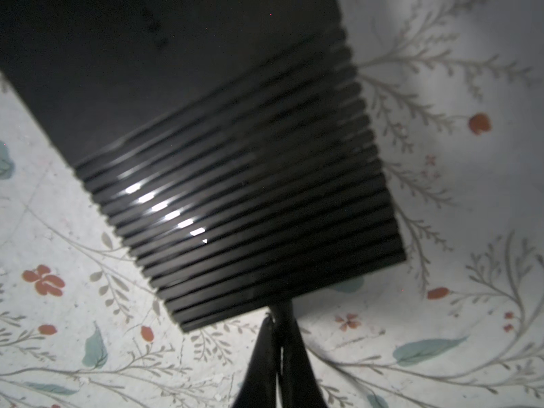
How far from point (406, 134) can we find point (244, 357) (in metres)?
0.114

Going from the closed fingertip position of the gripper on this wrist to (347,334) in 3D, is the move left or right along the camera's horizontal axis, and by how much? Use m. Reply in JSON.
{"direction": "right", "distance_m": 0.032}

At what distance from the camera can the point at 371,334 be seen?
10.2cm

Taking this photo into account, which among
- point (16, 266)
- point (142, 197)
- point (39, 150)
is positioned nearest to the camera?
point (142, 197)

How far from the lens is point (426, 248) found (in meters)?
0.084

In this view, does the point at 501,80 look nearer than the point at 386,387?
Yes

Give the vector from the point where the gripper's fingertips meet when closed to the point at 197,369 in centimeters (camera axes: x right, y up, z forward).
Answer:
(-4.0, -3.0, 2.3)

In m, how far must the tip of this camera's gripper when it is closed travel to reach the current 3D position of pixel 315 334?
0.021

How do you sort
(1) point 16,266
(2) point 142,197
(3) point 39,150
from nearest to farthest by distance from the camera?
(2) point 142,197 < (3) point 39,150 < (1) point 16,266

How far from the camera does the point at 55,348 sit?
120 mm

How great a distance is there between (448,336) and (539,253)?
4.7 cm

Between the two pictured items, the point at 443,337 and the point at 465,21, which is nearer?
the point at 465,21

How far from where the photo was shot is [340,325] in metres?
0.101

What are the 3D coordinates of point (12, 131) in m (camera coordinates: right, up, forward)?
(-0.087, 0.023, 0.079)

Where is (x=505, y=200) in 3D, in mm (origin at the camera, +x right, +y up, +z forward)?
(79, 1, 75)

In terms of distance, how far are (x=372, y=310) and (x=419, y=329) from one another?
0.077ft

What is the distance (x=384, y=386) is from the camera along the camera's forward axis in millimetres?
114

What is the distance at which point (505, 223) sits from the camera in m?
0.078

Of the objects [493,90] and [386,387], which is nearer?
[493,90]

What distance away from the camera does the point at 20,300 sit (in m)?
0.109

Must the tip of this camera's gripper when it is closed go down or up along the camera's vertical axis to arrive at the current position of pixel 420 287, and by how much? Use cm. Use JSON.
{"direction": "up", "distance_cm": 1.7}

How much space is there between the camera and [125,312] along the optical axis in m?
0.107

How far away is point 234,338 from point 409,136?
0.106 m

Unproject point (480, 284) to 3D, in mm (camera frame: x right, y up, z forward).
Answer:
(82, -29, 88)

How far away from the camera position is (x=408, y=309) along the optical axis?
3.74 inches

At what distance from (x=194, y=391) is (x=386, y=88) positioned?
0.157m

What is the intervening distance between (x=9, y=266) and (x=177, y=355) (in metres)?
0.080
